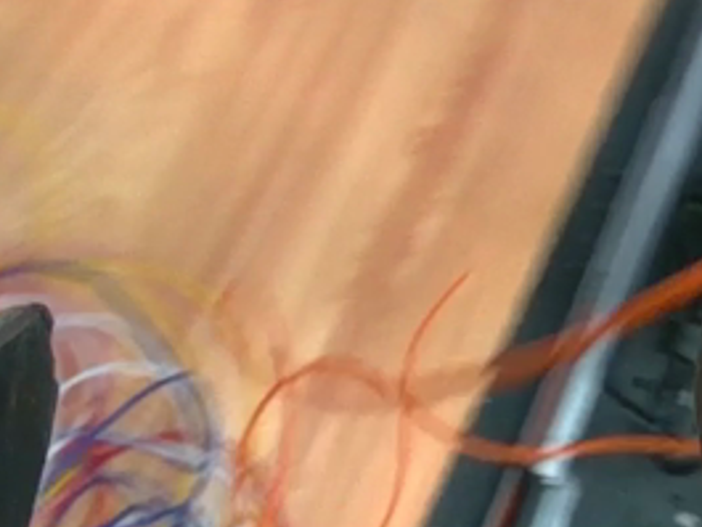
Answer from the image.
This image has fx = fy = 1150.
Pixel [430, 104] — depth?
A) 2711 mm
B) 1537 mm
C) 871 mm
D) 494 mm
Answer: D) 494 mm
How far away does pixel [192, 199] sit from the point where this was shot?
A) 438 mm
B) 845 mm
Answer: A) 438 mm
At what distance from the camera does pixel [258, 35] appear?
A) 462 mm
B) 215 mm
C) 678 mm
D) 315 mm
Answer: A) 462 mm
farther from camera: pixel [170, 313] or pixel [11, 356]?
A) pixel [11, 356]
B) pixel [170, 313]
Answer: B) pixel [170, 313]
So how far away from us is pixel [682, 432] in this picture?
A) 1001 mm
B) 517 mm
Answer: B) 517 mm
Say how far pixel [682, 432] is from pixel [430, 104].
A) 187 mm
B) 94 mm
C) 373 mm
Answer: A) 187 mm
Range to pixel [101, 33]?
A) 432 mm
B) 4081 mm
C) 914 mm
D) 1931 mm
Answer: A) 432 mm
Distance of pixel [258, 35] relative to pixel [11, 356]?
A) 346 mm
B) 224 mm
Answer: A) 346 mm
